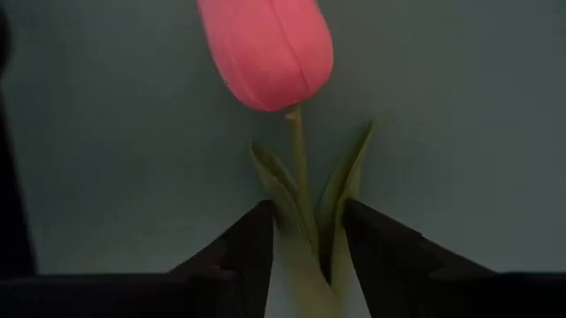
- What depth does the camera see the point at column 339, row 195 at (inches)? Use a full sentence.
- In camera coordinates, the point at column 339, row 195 has a depth of 4.1 in.
- How far away from the viewer does the point at column 474, row 111 sit (inches)? Use a full sentence.
- The depth at the point at column 474, row 111 is 4.2 in.
- What's the depth of the red tulip in this frame (inches)? Use a full sentence. (Use none if it's out of view.)
- The distance between the lens and the red tulip is 2.7 in.
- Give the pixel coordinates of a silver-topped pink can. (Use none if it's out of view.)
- none
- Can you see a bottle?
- No
